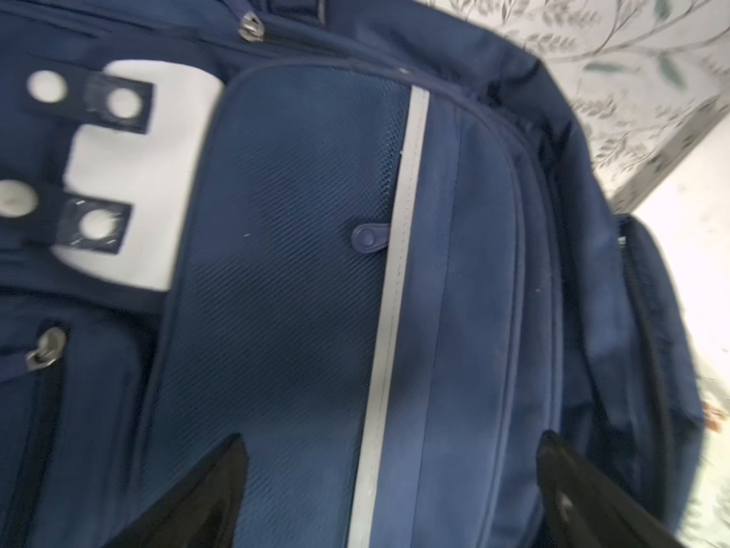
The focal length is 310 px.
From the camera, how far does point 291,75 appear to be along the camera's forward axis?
0.514 feet

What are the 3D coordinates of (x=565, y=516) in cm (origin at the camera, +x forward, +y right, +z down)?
(7.7, 5.3, 6.0)

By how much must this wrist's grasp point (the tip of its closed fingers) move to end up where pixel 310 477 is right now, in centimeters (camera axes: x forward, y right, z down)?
(3.8, -3.0, 3.0)

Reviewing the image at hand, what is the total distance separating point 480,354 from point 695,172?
200 millimetres

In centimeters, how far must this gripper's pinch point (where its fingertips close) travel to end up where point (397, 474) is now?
4.5

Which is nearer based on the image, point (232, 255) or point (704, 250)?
point (232, 255)

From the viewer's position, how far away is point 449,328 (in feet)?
0.46

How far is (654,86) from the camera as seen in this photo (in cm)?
21.3

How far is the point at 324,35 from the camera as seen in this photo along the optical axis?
0.17 m

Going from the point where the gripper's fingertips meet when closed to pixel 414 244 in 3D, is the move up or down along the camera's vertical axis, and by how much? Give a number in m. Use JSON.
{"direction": "up", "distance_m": 0.064}

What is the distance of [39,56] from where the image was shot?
0.16 meters

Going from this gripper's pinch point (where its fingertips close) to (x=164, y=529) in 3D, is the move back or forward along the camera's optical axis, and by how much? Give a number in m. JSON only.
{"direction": "back", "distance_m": 0.028}

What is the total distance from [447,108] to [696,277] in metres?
0.19

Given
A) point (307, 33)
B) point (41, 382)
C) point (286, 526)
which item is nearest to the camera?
point (286, 526)

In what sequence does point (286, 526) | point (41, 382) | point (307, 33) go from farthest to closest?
point (307, 33) → point (41, 382) → point (286, 526)

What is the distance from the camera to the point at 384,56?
17.2 cm

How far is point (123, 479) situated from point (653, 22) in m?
0.43

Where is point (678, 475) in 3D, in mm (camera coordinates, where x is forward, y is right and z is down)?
(111, 124, 74)

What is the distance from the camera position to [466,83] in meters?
0.16

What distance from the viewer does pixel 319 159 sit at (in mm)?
156

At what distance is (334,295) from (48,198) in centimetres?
14.0

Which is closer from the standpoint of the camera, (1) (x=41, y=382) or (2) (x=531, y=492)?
(2) (x=531, y=492)

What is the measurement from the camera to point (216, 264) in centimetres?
15.3

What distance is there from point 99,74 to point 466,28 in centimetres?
18.9

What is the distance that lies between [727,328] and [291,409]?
26.1 centimetres

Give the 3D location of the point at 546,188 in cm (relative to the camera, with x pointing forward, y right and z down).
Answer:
(14.0, 8.7, -3.8)
